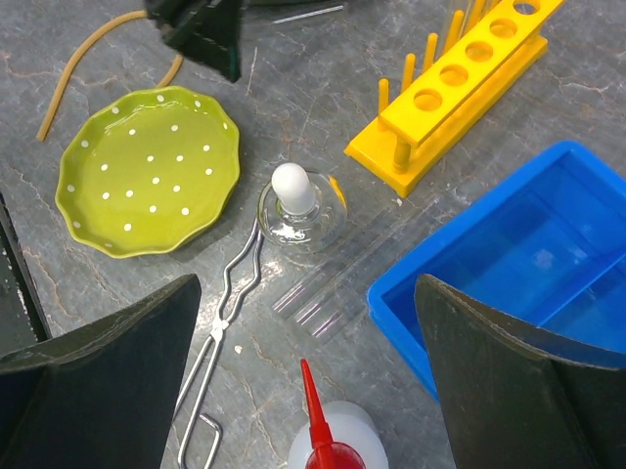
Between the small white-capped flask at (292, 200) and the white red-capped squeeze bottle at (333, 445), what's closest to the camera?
the white red-capped squeeze bottle
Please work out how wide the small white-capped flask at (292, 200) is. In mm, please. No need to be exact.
~76 millimetres
